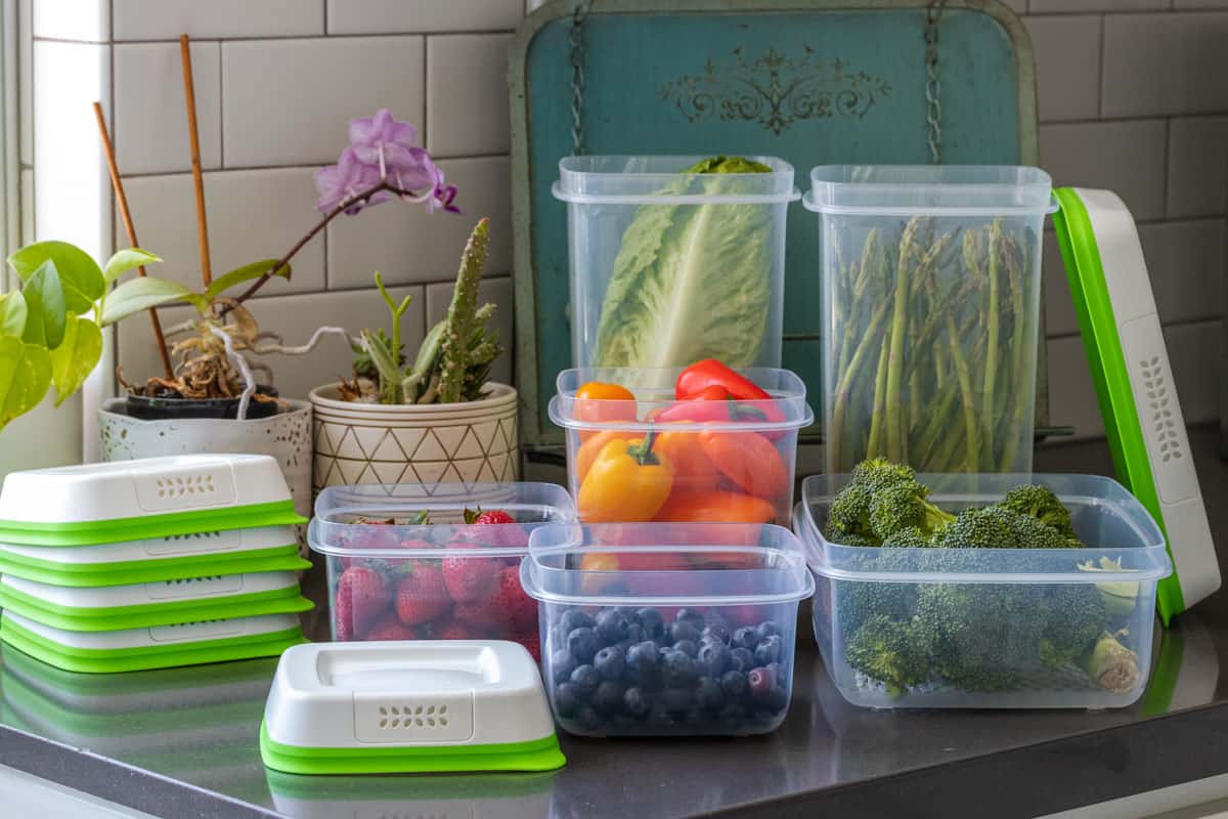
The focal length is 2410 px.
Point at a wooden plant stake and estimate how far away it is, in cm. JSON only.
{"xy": [130, 229], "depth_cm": 171.0}
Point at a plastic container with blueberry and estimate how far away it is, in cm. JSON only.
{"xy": [665, 627], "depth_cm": 138.9}
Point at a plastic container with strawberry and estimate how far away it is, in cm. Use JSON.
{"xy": [431, 559], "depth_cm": 147.8}
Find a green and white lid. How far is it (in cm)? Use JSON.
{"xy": [407, 708], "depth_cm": 134.8}
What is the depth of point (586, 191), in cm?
170.9
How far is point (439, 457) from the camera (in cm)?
169.5
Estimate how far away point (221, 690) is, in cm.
148.6
